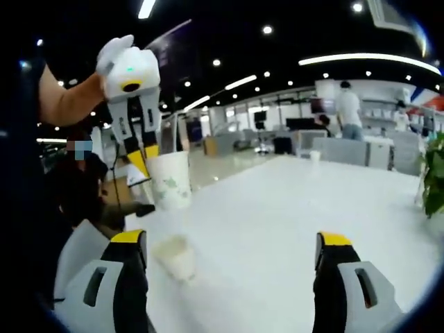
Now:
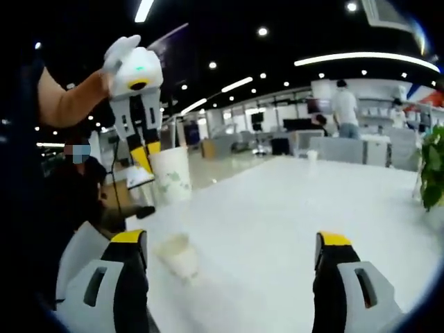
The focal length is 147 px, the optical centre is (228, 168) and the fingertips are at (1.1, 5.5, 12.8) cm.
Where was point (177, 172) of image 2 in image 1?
[174, 179]
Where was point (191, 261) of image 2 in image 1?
[189, 263]
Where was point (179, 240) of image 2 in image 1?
[177, 242]
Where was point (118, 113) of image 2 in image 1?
[116, 115]
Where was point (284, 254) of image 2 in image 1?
[284, 257]
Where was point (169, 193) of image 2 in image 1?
[166, 200]
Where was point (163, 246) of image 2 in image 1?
[162, 247]
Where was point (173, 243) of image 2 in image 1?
[172, 244]
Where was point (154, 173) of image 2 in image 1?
[151, 177]
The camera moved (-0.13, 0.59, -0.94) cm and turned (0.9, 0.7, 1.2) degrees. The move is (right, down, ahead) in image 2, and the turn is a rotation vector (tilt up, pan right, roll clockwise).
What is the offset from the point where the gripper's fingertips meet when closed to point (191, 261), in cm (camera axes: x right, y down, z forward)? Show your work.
In image 1: (189, 263)
Lens distortion: too large to triangulate
Depth by eye: about 22.4 cm
Right of the camera: about -6.8 cm
Down from the camera: about 17.0 cm
From the fingertips = (right, down, depth) - fingertips = (-6.8, 17.0, 22.4) - (1.1, 5.5, 12.8) = (-7.9, 11.5, 9.6) cm
Would closing now pinch that exact spot? no
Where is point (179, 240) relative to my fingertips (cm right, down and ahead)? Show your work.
In image 1: (177, 242)
Lens distortion: too large to triangulate
Depth by eye: about 24.2 cm
Right of the camera: about -9.3 cm
Down from the camera: about 13.5 cm
From the fingertips = (right, down, depth) - fingertips = (-9.3, 13.5, 24.2) - (1.1, 5.5, 12.8) = (-10.4, 8.0, 11.4) cm
Would closing now pinch that exact spot? no
